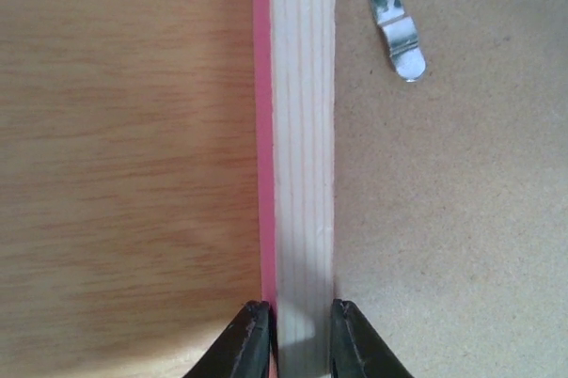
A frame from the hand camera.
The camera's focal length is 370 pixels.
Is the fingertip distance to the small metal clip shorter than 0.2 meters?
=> Yes.
